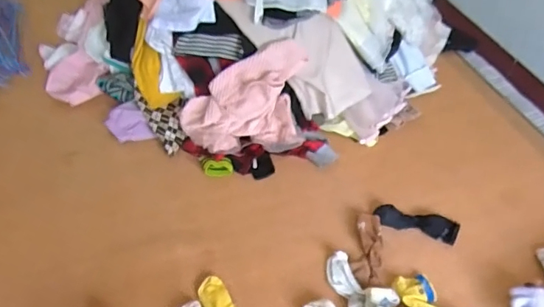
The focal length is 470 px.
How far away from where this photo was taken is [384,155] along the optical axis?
44.98 inches

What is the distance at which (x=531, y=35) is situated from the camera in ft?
6.093

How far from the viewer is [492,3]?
1988mm

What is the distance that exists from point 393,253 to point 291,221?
0.228 m

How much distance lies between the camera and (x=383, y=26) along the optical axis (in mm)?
1257

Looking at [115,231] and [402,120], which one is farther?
[402,120]

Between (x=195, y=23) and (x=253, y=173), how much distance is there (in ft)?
1.301

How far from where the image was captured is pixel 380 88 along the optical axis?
47.77 inches

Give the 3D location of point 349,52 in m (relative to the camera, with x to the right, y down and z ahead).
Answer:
(0.199, -0.259, 1.189)

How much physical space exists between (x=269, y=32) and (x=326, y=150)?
0.312 meters

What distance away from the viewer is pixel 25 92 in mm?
1225

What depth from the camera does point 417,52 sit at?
4.264ft

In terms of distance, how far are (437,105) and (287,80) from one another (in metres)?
0.425

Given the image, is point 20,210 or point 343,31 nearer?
point 20,210

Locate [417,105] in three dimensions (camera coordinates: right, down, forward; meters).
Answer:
(0.389, -0.129, 1.245)

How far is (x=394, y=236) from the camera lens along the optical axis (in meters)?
0.989

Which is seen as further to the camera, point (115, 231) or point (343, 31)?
point (343, 31)

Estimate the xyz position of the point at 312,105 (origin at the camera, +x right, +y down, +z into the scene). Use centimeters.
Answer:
(10.1, -11.9, 114.7)

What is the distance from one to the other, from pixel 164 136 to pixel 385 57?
24.40 inches

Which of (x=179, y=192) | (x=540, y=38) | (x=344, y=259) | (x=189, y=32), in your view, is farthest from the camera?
(x=540, y=38)

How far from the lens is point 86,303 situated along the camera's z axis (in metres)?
0.912

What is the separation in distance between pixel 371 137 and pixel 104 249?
664mm

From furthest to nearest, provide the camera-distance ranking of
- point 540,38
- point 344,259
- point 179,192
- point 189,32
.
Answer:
1. point 540,38
2. point 189,32
3. point 179,192
4. point 344,259
